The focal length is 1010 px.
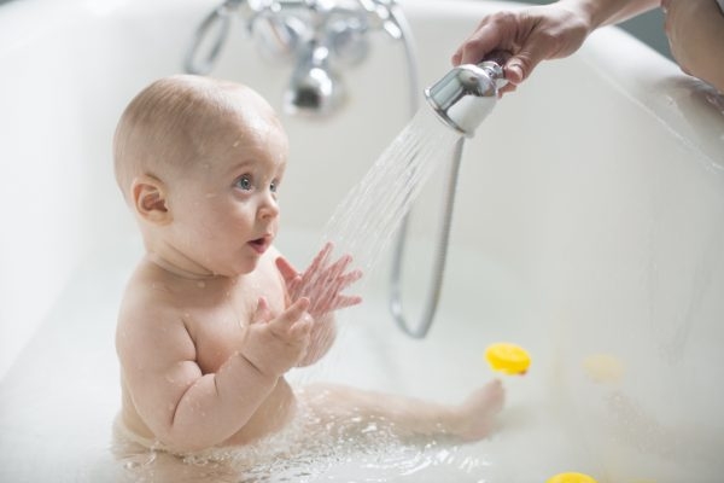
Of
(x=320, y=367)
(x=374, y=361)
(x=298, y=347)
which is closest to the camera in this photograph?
(x=298, y=347)

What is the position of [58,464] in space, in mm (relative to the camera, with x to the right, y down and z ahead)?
(-327, 240, 1092)

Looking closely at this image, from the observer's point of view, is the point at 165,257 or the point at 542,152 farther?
the point at 542,152

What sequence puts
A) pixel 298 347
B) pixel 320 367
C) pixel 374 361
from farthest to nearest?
1. pixel 374 361
2. pixel 320 367
3. pixel 298 347

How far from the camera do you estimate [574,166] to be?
57.1 inches

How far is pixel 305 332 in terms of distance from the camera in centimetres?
92

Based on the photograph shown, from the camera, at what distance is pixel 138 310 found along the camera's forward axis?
962 millimetres

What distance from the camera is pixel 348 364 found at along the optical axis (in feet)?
4.61

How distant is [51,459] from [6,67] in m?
0.50

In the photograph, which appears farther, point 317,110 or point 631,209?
point 317,110

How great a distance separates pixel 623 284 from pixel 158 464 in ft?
1.83

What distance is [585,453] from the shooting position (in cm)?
118

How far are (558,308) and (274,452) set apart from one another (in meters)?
0.53

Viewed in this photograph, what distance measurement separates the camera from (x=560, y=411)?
50.1 inches

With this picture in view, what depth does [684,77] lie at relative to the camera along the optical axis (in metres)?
1.19

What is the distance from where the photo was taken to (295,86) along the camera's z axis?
1542mm

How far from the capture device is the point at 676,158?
106 centimetres

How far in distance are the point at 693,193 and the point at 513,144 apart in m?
0.64

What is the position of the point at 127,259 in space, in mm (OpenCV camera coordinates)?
(-368, 27, 1588)

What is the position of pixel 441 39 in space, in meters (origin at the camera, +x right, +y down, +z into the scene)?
(0.13, -0.33, 1.67)

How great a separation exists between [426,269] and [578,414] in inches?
18.1

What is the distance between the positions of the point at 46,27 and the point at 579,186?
77cm
